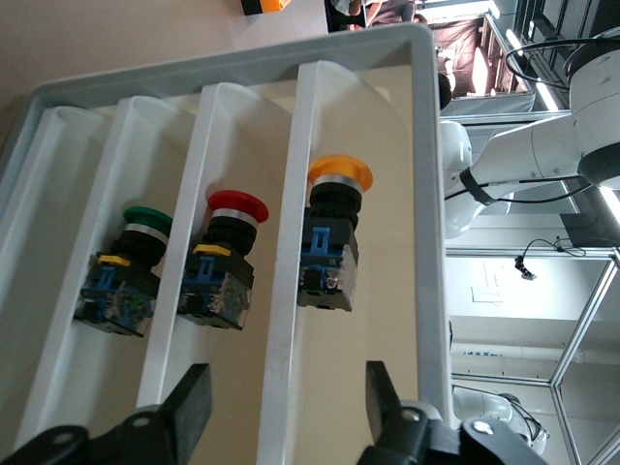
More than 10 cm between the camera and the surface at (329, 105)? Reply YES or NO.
YES
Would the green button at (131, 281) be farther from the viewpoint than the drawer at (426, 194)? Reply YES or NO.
YES
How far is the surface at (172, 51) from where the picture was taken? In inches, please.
about 17.5 in
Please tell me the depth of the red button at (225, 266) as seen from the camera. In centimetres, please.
about 19.6 cm
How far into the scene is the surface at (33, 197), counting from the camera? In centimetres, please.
about 25.8 cm
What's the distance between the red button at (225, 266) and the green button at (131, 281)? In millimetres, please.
about 63 mm
